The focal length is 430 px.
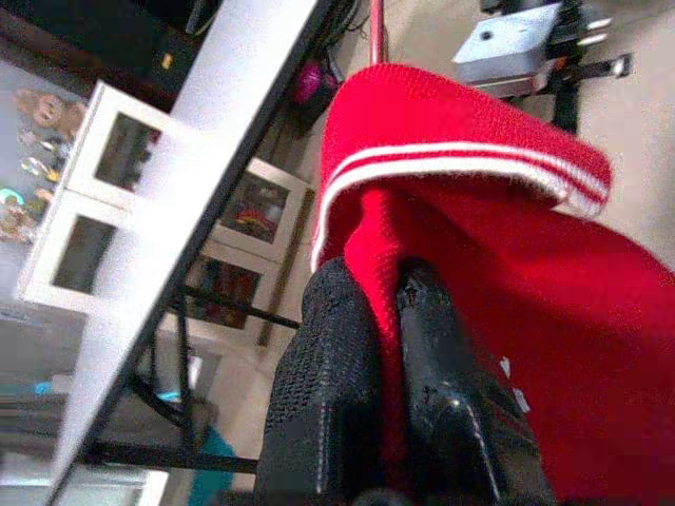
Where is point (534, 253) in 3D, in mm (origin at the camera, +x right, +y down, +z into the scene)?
(47, 0, 103)

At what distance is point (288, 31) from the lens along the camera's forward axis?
505 millimetres

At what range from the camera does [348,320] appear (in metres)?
0.07

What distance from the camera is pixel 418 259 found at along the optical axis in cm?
7.9

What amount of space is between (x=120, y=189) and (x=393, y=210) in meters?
1.39

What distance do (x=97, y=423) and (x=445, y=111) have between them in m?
0.82

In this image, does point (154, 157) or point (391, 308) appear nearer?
point (391, 308)

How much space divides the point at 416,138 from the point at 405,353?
0.131 ft

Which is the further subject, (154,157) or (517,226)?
(154,157)

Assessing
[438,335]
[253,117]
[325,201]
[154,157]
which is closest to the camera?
[438,335]

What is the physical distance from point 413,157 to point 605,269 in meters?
0.07

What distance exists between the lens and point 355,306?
0.07 metres

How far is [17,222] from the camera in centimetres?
139.4

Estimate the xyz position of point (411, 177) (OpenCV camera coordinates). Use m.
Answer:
(0.014, -0.015, 0.086)

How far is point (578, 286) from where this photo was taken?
0.11 meters

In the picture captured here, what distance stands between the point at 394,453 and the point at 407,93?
2.53 inches

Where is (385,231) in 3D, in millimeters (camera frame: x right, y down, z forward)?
(8, -4, 77)

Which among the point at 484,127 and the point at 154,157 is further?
the point at 154,157

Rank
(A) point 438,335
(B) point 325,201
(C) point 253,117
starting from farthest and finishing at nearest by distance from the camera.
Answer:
(C) point 253,117
(B) point 325,201
(A) point 438,335

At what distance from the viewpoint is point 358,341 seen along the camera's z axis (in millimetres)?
62

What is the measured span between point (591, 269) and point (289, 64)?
46.0 centimetres

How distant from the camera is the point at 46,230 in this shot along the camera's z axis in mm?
1179

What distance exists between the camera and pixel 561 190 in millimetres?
76
